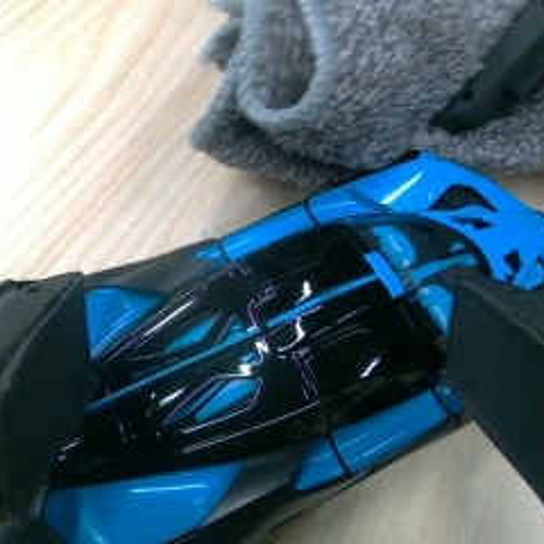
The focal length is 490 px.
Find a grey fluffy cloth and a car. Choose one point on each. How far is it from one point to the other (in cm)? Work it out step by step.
Grey fluffy cloth: at (345, 69), depth ≈ 10.6 cm
Car: at (268, 332), depth ≈ 10.3 cm
Gap in the image plane ≈ 5.9 cm
Depth gap = 10.6 - 10.3 = 0.3 cm
Total distance = √(gap in the image plane² + depth gap²) = √(5.9² + 0.3²) = 5.9 cm
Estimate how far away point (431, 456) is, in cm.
11.9
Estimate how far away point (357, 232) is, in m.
0.12
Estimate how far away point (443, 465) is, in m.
0.12
